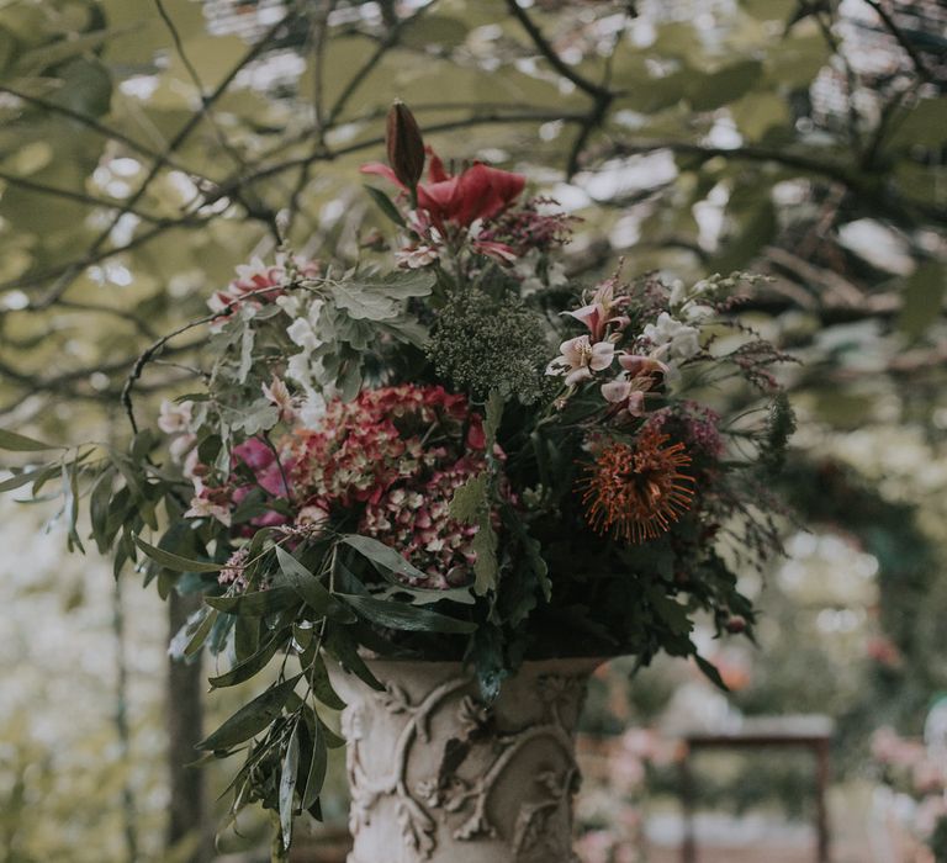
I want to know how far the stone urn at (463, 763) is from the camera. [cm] 137.2
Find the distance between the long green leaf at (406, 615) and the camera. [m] 1.210
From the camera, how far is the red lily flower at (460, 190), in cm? 136.7
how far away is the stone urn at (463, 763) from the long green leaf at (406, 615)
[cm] 22.1
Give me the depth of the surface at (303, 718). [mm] 1226
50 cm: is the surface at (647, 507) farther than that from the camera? yes
